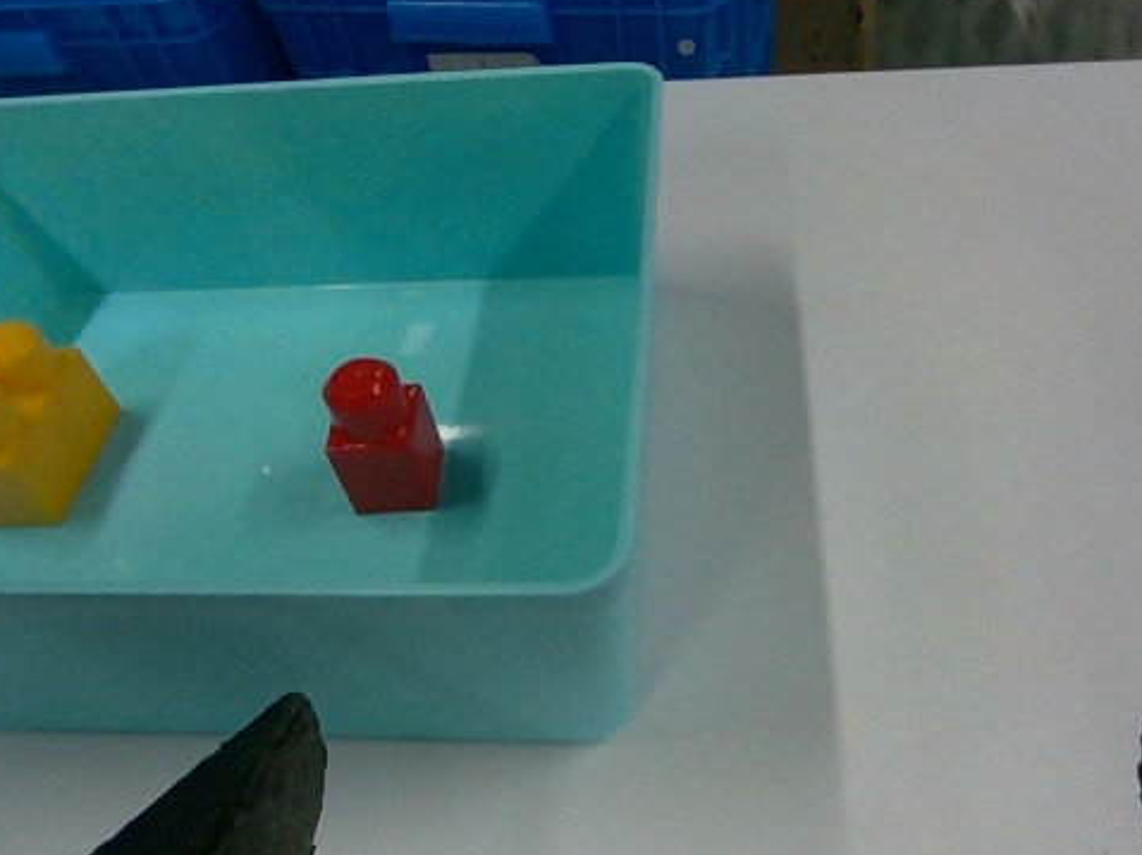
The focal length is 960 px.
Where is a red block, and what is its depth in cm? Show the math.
Pixel: (381, 443)
Opposite edges: (327, 438), (437, 433)
Apparent size = sqrt((437 - 327)**2 + (438 - 433)**2) = 110 px
Actual size ~ 3.8 cm
Distance = focal length * actual size / apparent size = 960 * 3.8 / 110 = 33.2 cm
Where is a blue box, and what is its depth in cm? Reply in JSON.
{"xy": [572, 624], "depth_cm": 22.7}
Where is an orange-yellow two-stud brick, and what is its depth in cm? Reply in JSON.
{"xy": [17, 423], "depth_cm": 34.4}
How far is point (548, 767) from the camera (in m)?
0.288
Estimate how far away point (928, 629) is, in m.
0.310
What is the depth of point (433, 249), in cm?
42.4
